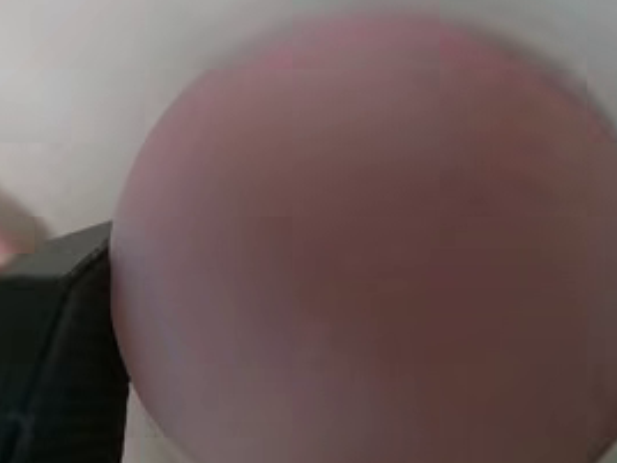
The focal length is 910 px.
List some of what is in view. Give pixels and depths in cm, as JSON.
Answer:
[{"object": "pink sponge", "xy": [385, 272], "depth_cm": 7.6}]

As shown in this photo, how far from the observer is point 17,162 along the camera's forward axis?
140 millimetres

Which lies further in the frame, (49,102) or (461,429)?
(49,102)

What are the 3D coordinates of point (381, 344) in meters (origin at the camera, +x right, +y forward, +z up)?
(0.006, 0.075, -0.009)

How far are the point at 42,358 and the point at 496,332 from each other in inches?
1.42

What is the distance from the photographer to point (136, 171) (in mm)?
85

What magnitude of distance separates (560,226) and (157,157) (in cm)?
3.7

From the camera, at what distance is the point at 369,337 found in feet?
0.245

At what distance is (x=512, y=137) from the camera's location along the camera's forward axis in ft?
0.265

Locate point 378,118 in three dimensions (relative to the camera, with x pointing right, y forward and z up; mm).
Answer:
(6, 81, 10)

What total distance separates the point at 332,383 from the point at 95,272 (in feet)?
0.075

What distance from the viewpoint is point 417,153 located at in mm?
79

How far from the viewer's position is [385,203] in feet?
0.256

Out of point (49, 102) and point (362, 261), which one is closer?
point (362, 261)

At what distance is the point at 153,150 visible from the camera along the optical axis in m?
0.085

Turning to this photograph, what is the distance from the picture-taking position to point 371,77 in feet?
0.273

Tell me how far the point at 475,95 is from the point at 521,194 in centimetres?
1.0
